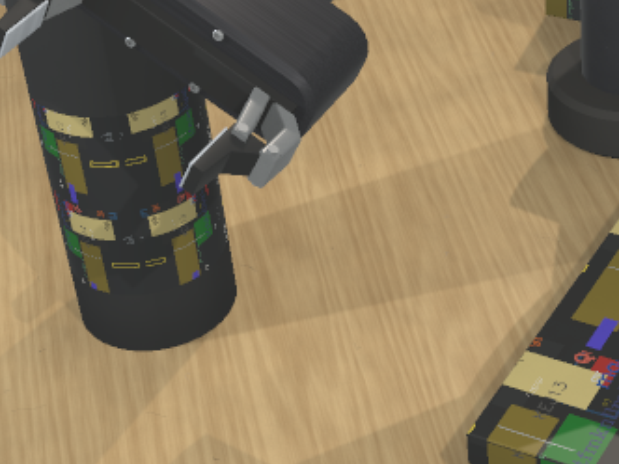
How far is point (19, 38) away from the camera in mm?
734

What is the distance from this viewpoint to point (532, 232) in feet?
3.399

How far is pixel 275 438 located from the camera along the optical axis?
925 millimetres

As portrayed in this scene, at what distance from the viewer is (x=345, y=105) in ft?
3.811

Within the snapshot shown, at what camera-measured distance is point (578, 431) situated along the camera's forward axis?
843 millimetres

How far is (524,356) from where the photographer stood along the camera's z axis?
888 mm
